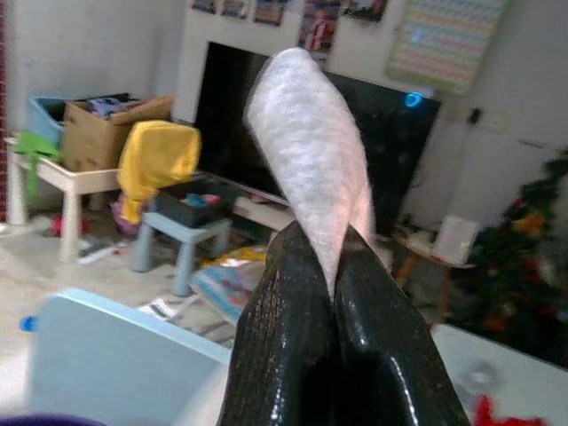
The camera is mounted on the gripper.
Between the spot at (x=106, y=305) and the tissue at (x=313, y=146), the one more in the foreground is the tissue at (x=313, y=146).
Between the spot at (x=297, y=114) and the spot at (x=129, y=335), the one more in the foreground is the spot at (x=297, y=114).
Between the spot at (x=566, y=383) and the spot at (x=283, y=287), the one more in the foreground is the spot at (x=283, y=287).
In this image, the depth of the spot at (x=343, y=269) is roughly 0.07m.
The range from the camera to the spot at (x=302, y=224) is 0.07m.
